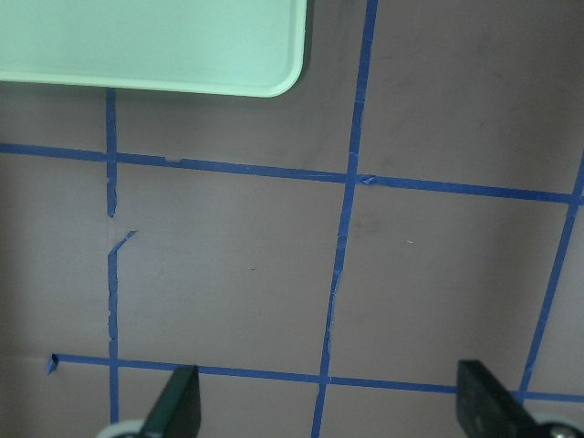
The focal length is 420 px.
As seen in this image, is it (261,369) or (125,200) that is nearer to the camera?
(125,200)

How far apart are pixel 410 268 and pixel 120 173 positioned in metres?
0.319

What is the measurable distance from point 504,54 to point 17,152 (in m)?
0.488

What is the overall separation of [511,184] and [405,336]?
200 millimetres

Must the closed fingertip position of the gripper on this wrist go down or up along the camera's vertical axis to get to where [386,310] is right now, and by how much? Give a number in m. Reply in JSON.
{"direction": "down", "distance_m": 0.043}

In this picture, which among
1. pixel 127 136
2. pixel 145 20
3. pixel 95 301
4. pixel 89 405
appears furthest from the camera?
pixel 89 405

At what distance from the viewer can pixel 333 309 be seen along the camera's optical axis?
0.472m

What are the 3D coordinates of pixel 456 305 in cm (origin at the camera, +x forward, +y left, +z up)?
(47.1, -18.2, -9.4)

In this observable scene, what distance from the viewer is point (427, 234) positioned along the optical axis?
450 millimetres

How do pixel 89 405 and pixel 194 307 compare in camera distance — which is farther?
pixel 89 405

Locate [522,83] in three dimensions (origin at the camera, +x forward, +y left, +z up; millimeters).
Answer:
(410, -223, 133)

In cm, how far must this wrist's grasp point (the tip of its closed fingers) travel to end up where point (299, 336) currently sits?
32.8

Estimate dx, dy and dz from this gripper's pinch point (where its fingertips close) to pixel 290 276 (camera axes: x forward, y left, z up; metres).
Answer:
(0.301, 0.015, -0.004)

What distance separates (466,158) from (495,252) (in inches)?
4.29

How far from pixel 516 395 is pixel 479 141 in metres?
0.308

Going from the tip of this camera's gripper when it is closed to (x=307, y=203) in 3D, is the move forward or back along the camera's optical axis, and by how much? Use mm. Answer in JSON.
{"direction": "forward", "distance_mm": 280}

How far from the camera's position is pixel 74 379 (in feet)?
1.619

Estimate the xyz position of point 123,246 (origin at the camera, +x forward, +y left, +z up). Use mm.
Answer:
(452, 181, -28)

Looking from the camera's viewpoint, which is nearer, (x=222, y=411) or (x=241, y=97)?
(x=241, y=97)

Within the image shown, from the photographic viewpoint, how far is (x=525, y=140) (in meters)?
0.424

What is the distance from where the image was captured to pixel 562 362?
0.491 meters

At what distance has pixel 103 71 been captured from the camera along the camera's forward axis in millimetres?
404

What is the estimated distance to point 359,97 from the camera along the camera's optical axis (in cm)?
41.3

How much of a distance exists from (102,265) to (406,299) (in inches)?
13.13

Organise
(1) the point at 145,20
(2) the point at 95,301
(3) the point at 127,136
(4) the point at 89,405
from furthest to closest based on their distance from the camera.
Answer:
(4) the point at 89,405, (2) the point at 95,301, (3) the point at 127,136, (1) the point at 145,20

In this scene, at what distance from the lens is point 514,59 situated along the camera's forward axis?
1.326ft

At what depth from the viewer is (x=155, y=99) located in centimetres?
41.2
